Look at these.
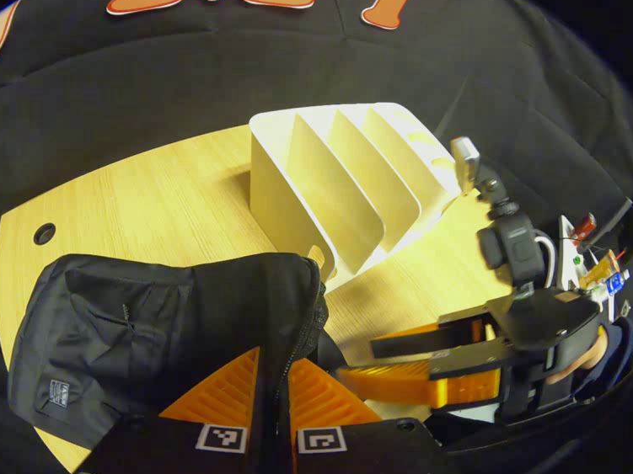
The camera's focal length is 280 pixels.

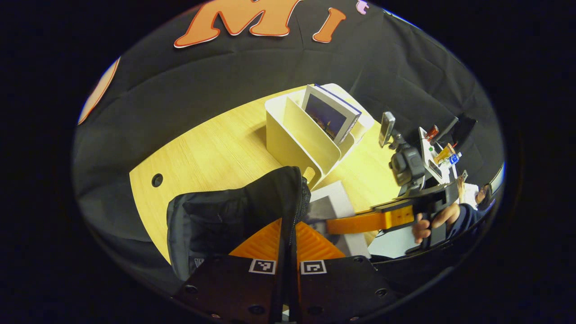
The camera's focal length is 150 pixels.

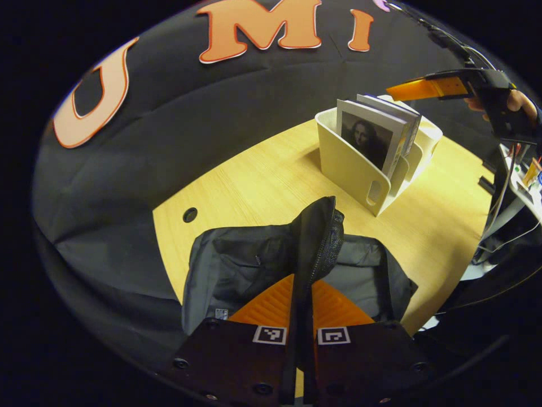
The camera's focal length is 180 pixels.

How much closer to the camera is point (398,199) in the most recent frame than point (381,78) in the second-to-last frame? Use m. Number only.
0.288

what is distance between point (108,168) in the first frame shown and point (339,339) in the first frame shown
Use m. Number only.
0.624

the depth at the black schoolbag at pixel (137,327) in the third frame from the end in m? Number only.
0.253

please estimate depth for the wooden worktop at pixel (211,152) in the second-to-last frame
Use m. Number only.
0.462

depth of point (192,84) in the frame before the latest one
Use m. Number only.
0.315

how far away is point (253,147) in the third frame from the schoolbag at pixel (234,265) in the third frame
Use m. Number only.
0.511

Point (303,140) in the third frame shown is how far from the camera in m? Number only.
0.636

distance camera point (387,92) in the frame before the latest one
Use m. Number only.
0.745

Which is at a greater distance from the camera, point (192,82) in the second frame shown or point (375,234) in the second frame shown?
point (375,234) in the second frame shown

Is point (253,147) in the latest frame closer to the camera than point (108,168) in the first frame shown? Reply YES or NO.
NO

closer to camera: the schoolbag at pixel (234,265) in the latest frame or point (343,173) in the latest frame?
schoolbag at pixel (234,265) in the latest frame

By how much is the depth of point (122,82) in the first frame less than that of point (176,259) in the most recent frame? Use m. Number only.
0.164

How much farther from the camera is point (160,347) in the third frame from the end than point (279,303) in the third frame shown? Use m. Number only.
0.155

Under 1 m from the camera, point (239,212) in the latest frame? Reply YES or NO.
YES

